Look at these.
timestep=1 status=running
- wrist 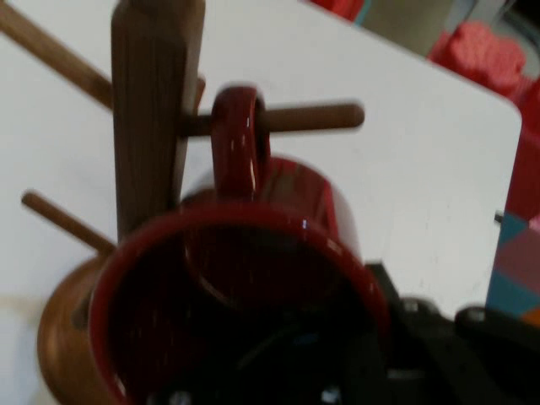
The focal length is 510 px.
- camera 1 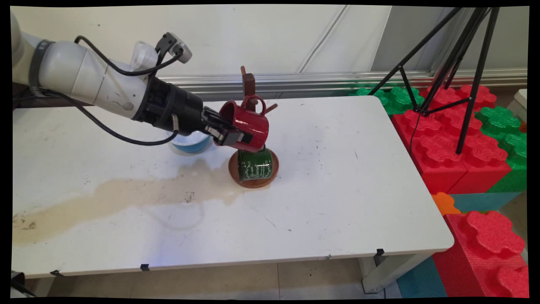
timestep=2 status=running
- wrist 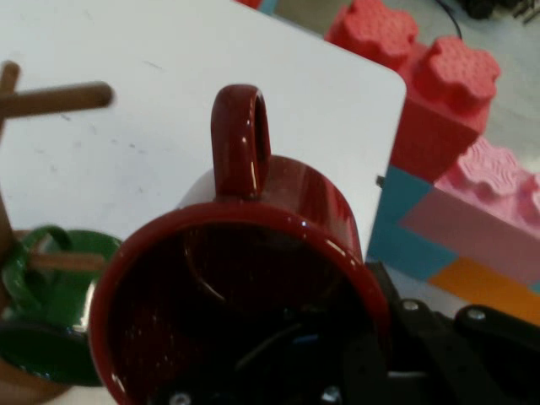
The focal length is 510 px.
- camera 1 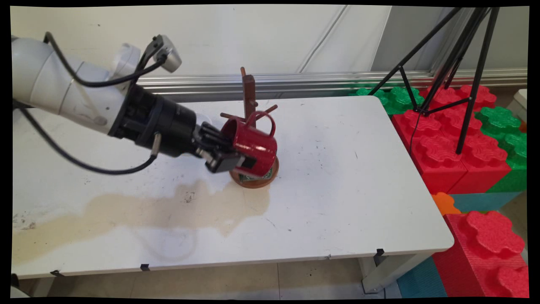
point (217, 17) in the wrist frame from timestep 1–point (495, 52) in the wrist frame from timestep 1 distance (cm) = 44.0
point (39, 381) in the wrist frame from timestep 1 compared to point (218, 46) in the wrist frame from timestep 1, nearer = point (39, 381) in the wrist frame from timestep 1
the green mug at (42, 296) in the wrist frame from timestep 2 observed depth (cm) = 29.7
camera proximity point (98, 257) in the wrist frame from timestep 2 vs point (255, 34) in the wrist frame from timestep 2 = point (98, 257) in the wrist frame from timestep 2
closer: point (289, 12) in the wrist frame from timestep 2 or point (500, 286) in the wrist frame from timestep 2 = point (500, 286) in the wrist frame from timestep 2
